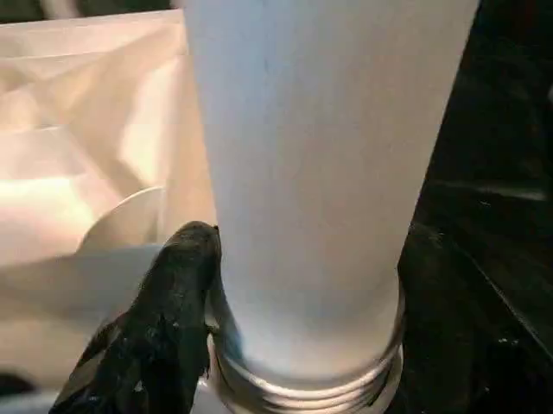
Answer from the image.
A straight line from the surface at (289, 266) to the leg at pixel (311, 172) would be 0.02 meters long.
The camera's distance to the surface at (344, 368) is greater than its distance to the surface at (318, 92) by 0.03 meters.
The distance between the camera and the leg at pixel (311, 172) comes out to 0.05 meters.
In camera coordinates, the surface at (166, 282) has a depth of 0.07 meters.
In this photo, of the surface at (212, 299) and the surface at (289, 266), the more distant one is the surface at (212, 299).
Measured from the camera, the surface at (283, 369) is 0.08 meters away.
